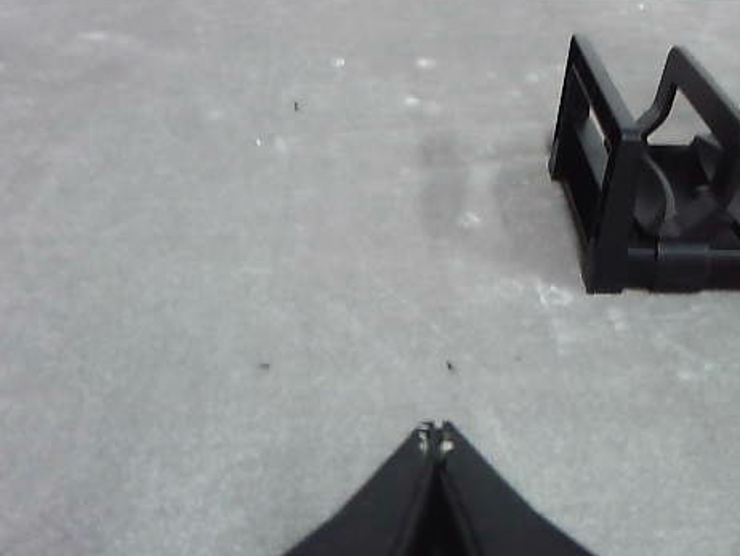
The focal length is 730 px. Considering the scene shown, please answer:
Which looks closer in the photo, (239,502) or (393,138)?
(239,502)

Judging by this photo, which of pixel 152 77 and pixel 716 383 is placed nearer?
pixel 716 383

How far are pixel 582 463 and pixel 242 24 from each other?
489mm

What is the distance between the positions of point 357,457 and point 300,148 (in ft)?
0.771

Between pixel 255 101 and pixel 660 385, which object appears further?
pixel 255 101

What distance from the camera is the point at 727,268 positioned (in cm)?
32.0

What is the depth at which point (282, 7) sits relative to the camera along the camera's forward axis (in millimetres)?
653

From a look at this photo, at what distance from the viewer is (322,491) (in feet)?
0.793

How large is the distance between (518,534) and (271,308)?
0.240 metres

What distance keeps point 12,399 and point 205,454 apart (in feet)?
0.258

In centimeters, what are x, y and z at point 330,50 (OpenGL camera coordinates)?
(-2.9, 17.4, -56.9)

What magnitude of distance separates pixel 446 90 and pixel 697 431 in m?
0.322

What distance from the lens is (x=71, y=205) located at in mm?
385

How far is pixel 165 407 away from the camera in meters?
0.273

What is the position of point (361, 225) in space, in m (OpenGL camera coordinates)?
(-0.004, 0.027, -0.371)

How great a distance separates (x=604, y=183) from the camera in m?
0.310

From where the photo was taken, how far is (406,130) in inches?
18.11

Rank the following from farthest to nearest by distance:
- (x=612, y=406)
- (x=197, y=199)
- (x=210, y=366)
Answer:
(x=197, y=199)
(x=210, y=366)
(x=612, y=406)

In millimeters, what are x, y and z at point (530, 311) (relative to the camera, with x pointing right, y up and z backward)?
(71, -15, -316)

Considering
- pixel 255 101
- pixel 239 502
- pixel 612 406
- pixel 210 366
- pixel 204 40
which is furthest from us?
pixel 204 40

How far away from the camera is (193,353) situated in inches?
11.65

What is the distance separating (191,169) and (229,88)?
0.113 meters

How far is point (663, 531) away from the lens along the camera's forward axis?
22.6 centimetres
